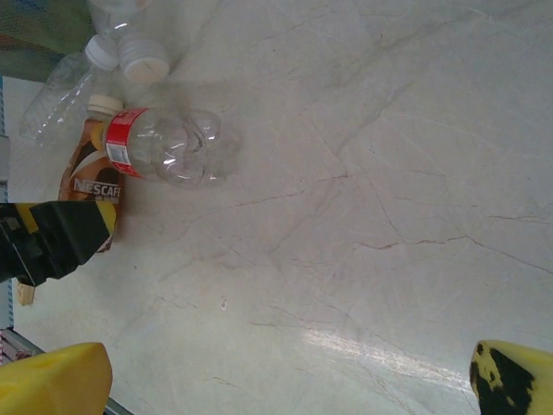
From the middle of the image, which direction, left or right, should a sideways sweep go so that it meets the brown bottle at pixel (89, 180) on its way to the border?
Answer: left
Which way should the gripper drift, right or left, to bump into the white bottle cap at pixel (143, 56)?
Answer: left
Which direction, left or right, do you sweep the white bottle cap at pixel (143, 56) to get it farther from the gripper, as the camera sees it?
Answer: left
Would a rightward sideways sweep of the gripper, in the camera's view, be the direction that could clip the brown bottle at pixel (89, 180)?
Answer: no
